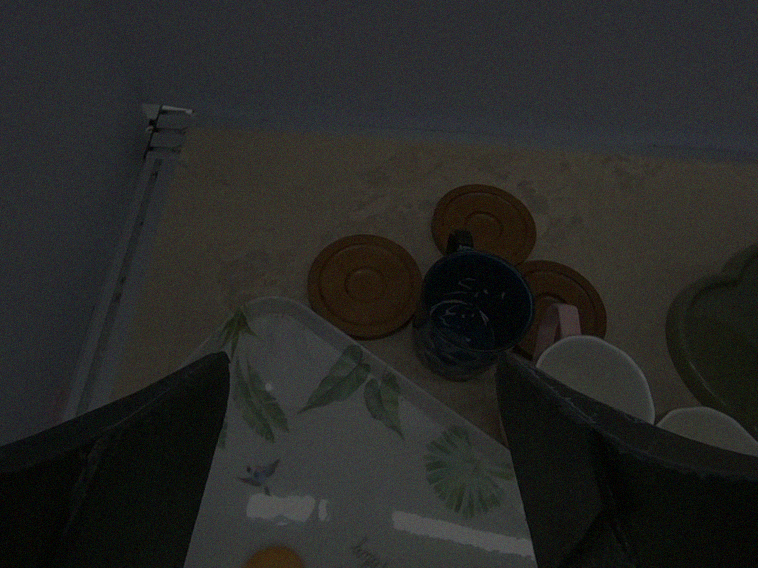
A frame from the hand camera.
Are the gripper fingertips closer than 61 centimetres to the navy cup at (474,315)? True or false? true
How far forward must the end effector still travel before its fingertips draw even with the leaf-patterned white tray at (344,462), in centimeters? 6.1
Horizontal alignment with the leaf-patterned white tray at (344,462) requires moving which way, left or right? left
